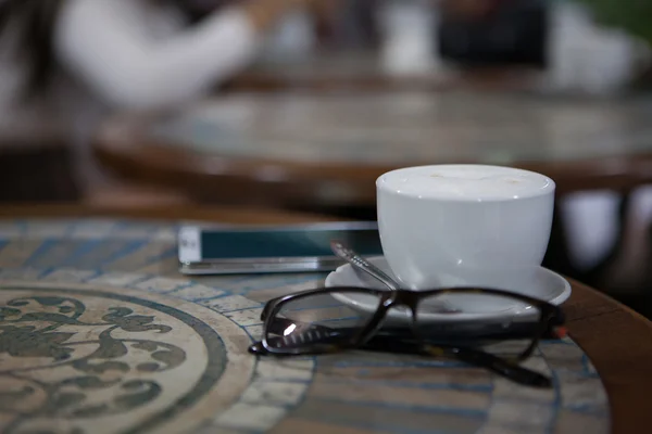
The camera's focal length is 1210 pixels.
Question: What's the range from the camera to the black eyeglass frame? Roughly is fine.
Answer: 59 cm

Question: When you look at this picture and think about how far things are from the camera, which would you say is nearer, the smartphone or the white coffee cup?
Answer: The white coffee cup

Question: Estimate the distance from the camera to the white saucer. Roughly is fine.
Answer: 62 cm

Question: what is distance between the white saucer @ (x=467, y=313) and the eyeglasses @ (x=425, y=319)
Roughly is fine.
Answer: 3 cm

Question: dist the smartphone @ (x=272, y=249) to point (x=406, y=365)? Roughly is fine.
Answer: 20 cm

